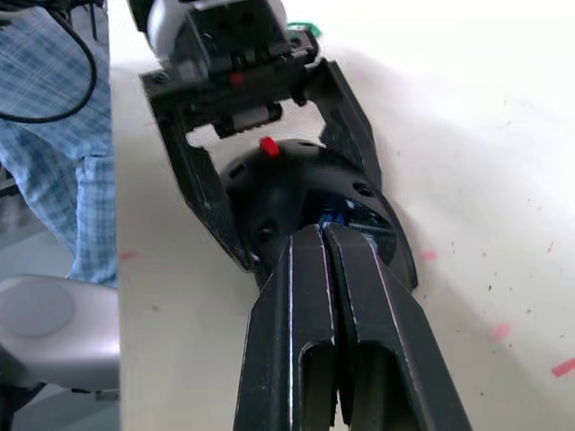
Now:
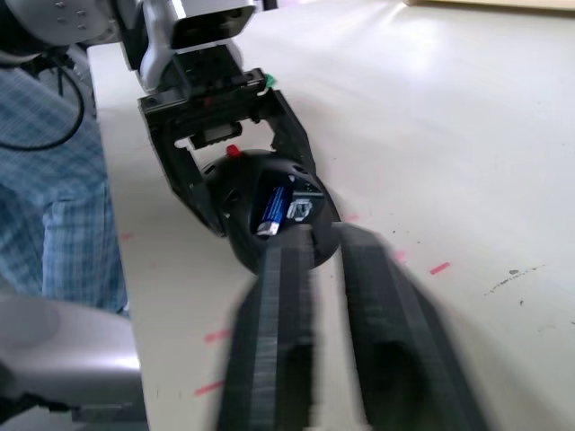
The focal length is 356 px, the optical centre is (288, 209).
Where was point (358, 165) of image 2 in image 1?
[436, 169]
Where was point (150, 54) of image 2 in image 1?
[159, 8]
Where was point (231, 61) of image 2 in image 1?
[270, 19]
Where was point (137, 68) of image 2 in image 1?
[144, 28]
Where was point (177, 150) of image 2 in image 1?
[191, 150]
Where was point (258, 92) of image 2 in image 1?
[306, 64]
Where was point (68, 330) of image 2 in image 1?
[87, 313]
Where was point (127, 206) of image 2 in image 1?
[135, 206]
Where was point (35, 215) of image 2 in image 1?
[70, 166]
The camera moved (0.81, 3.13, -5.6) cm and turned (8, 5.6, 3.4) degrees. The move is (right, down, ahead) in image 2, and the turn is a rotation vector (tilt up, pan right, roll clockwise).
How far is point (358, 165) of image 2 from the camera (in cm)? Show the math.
In image 1: (436, 169)
Lens distortion: small
Without the rotation = (436, 169) rotated by (-8, -5.6, -3.4) degrees = (395, 212)
Parallax in y = 212 − 165 = 47 px
Pixels from centre = 212 − 209 = 3 px
Depth = (focal length × move down − pixels from centre × move ahead) ÷ parallax = (356 × 3.13 − 3 × (-5.6)) ÷ 47 = (1114.28 − (-16.8)) ÷ 47 = 1131.08 ÷ 47 = 24.1 cm
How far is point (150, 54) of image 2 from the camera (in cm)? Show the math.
In image 1: (159, 8)
Lens distortion: small
Without the rotation = (159, 8) rotated by (-8, -5.6, -3.4) degrees = (118, 71)
Parallax in x = 118 − 150 = -32 px
Pixels from centre = 118 − 288 = -170 px
Depth = (focal length × move right − pixels from centre × move ahead) ÷ parallax = (356 × 0.81 − (-170) × (-5.6)) ÷ (-32) = (288.36 − 952) ÷ (-32) = -663.64 ÷ (-32) = 20.7 cm
